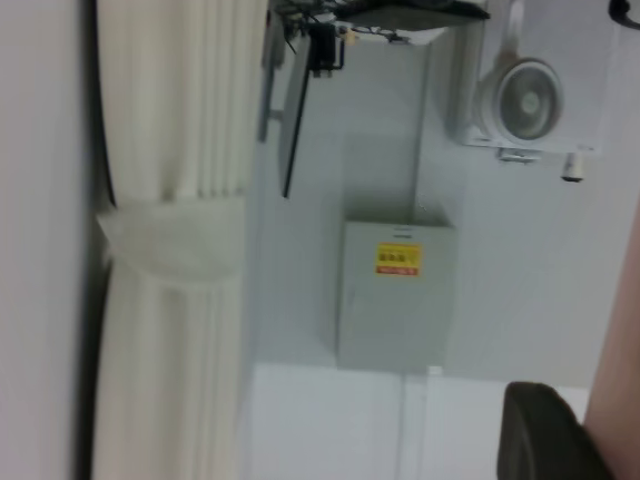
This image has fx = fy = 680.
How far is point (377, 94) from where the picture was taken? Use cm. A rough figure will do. 322 cm.
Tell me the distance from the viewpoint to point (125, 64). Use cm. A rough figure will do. 72 cm.
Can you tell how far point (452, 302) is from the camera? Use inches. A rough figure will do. 134 in.
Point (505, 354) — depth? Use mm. 3456 mm.
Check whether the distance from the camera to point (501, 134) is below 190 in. Yep.
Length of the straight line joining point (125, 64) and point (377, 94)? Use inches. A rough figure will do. 102 in.
